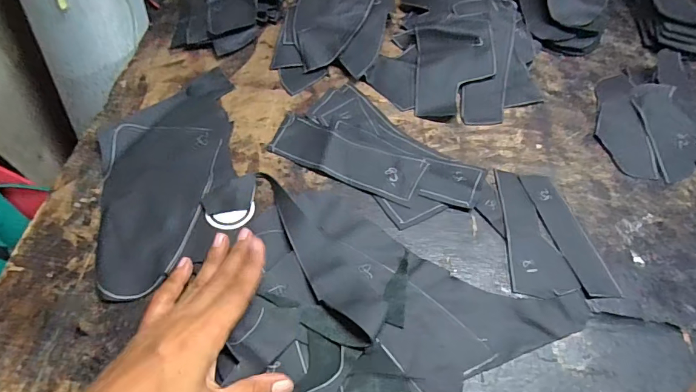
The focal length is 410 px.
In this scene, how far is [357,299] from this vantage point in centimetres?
30.0

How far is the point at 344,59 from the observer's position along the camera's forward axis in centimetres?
43.7

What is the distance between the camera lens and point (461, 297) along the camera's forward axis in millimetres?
317

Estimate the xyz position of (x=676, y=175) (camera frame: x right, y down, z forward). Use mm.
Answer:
(306, -19, 384)

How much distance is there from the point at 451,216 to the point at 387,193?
0.192 feet

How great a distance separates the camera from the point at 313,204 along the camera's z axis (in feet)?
1.149

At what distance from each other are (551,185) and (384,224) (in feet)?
0.521

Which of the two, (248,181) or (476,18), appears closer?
(248,181)

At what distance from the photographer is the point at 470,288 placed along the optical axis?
32.1 centimetres

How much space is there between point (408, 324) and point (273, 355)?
0.099m

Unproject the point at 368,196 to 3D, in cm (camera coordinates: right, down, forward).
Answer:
(1.8, 0.0, 36.4)

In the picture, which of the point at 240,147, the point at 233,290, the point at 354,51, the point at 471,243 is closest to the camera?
the point at 233,290

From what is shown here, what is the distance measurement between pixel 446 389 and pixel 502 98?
0.944 feet

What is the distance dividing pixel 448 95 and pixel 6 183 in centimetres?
49.1

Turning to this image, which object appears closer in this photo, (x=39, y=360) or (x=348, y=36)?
(x=39, y=360)

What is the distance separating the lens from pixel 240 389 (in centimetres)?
25.3

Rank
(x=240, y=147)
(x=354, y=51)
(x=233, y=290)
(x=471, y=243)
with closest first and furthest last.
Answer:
(x=233, y=290) → (x=471, y=243) → (x=240, y=147) → (x=354, y=51)

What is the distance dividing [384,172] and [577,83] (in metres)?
0.253

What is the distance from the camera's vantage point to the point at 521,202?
36.3 centimetres

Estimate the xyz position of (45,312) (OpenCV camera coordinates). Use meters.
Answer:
(-0.221, 0.085, 0.302)

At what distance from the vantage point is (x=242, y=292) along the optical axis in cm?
28.0

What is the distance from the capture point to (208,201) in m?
0.353

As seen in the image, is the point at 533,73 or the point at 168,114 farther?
the point at 533,73
